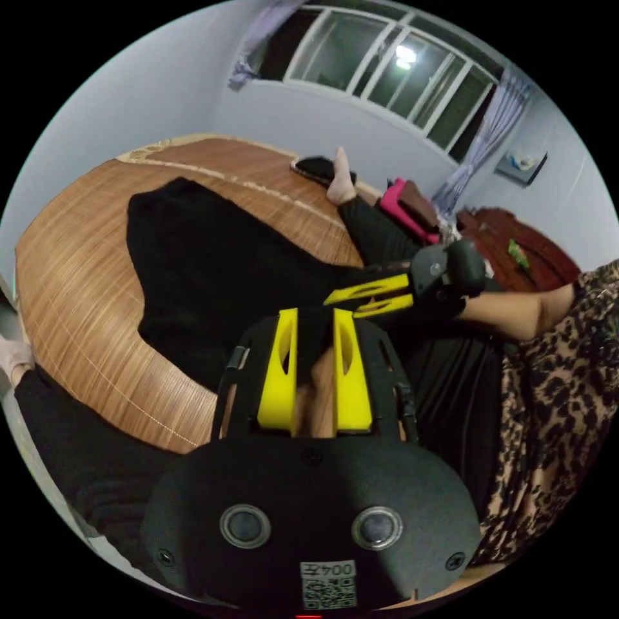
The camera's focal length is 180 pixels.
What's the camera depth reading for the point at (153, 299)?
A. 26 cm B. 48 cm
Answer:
A. 26 cm
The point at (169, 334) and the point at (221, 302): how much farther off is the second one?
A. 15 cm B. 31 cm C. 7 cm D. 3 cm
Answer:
C. 7 cm
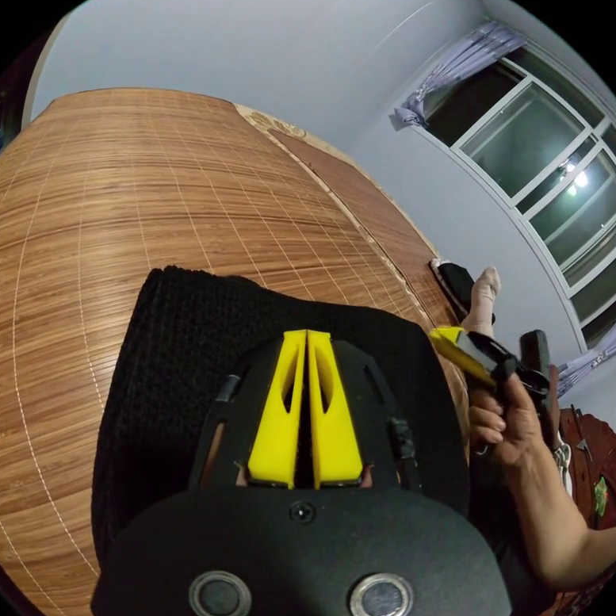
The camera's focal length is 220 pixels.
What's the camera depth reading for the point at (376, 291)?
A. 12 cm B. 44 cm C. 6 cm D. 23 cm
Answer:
B. 44 cm
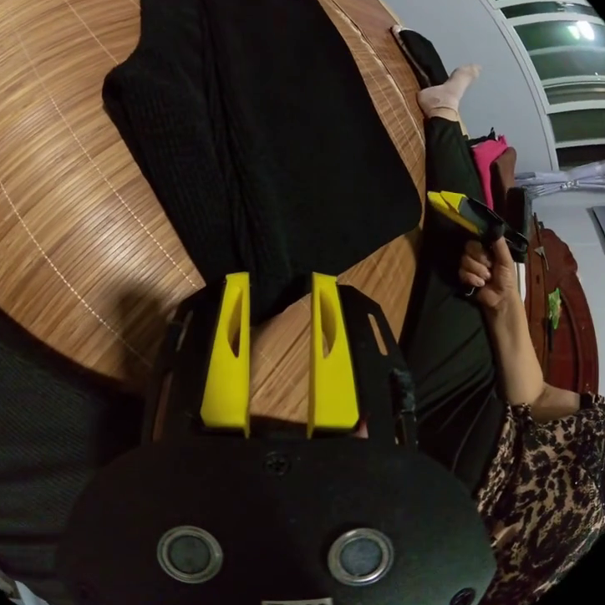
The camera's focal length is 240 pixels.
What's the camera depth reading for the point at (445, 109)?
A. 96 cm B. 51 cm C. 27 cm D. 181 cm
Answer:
B. 51 cm
